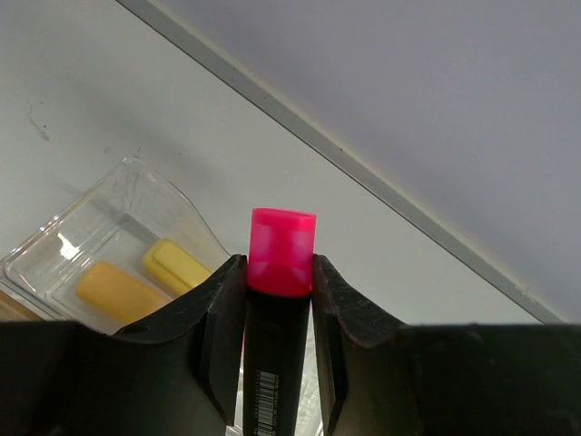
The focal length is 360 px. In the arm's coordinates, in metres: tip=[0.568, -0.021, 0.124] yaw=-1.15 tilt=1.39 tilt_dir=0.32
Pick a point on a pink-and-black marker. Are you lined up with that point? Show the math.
Pink-and-black marker: pixel (279, 276)
Where the gripper would land if it went straight down: (279, 261)
Gap right in the picture ≈ -0.008 m
Gap up in the picture ≈ -0.013 m
Picture right, in the arm's axes = (cos(yaw), sin(yaw)) = (cos(-1.15), sin(-1.15)) = (0.408, -0.913)
Picture up, in the arm's axes = (-sin(yaw), cos(yaw)) = (0.913, 0.408)
Move = gap right × picture right + gap up × picture up = -0.008 × (0.408, -0.913) + (-0.013) × (0.913, 0.408) = (-0.015, 0.002) m
New position = tip + move = (0.568, -0.021) + (-0.015, 0.002) = (0.553, -0.019) m
Distance to move = √((-0.015)² + 0.002²) = 0.015 m
Lined up (within 0.02 m)? 0.015 < 0.02, so yes
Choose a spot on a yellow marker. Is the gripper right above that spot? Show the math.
Yellow marker: pixel (166, 261)
Where the gripper would land if it went straight down: (279, 261)
Gap right in the picture ≈ -0.032 m
Gap up in the picture ≈ 0.025 m
Picture right, in the arm's axes = (cos(yaw), sin(yaw)) = (cos(-1.15), sin(-1.15)) = (0.408, -0.913)
Picture up, in the arm's axes = (-sin(yaw), cos(yaw)) = (0.913, 0.408)
Move = gap right × picture right + gap up × picture up = -0.032 × (0.408, -0.913) + 0.025 × (0.913, 0.408) = (0.010, 0.039) m
New position = tip + move = (0.568, -0.021) + (0.010, 0.039) = (0.578, 0.018) m
Distance to move = √(0.010² + 0.039²) = 0.040 m
Lined up (within 0.02 m)? 0.040 ≥ 0.02, so no
